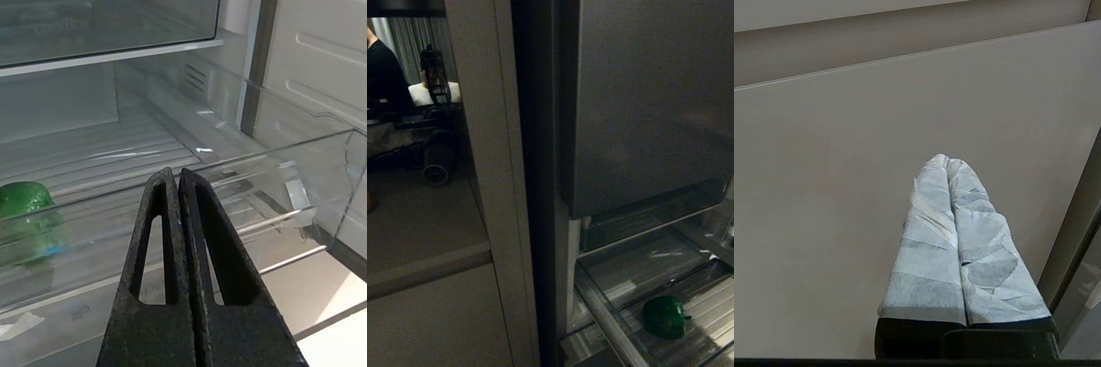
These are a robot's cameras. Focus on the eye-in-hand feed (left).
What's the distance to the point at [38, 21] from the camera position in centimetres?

Roughly 40.5 cm.

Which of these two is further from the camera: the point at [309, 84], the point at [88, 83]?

Probably the point at [88, 83].

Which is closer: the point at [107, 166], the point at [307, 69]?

The point at [307, 69] is closer.

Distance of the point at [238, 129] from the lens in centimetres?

Estimated at 51.1 cm.

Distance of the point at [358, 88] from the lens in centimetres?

Maybe 39.3 cm.

